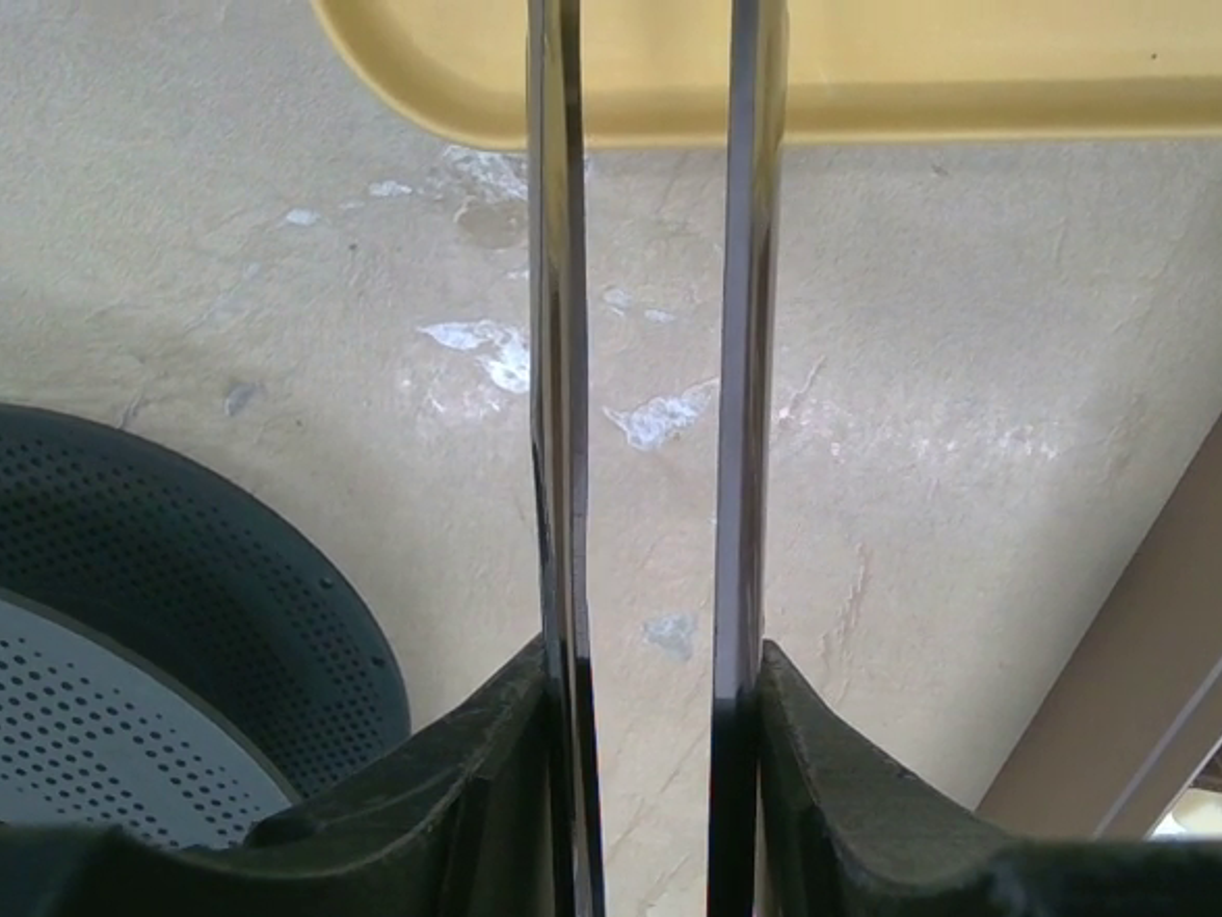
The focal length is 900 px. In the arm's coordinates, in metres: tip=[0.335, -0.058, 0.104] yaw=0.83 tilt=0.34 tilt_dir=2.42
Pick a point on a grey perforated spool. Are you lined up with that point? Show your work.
Grey perforated spool: pixel (11, 493)
Spot straight below the gripper: (678, 422)
Offset right in the picture ~ -0.181 m
Offset up in the picture ~ -0.022 m
Picture right, in the arm's axes = (cos(yaw), sin(yaw)) = (cos(0.83), sin(0.83)) = (0.675, 0.738)
Picture up, in the arm's axes = (-sin(yaw), cos(yaw)) = (-0.738, 0.675)
Move = offset right * picture right + offset up * picture up = -0.181 * (0.675, 0.738) + (-0.022) * (-0.738, 0.675) = (-0.106, -0.148) m
Goal = tip + move = (0.335, -0.058) + (-0.106, -0.148) = (0.229, -0.206) m
Distance to move = sqrt((-0.106)**2 + (-0.148)**2) = 0.182 m
Lined up (within 0.02 m)? 0.182 >= 0.02, so no
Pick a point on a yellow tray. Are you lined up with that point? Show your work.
Yellow tray: pixel (917, 71)
Spot straight below the gripper: (678, 422)
Offset right in the picture ~ 0.048 m
Offset up in the picture ~ 0.084 m
Picture right, in the arm's axes = (cos(yaw), sin(yaw)) = (cos(0.83), sin(0.83)) = (0.675, 0.738)
Picture up, in the arm's axes = (-sin(yaw), cos(yaw)) = (-0.738, 0.675)
Move = offset right * picture right + offset up * picture up = 0.048 * (0.675, 0.738) + 0.084 * (-0.738, 0.675) = (-0.030, 0.092) m
Goal = tip + move = (0.335, -0.058) + (-0.030, 0.092) = (0.305, 0.034) m
Distance to move = sqrt((-0.030)**2 + 0.092**2) = 0.097 m
Lined up (within 0.02 m)? 0.097 >= 0.02, so no
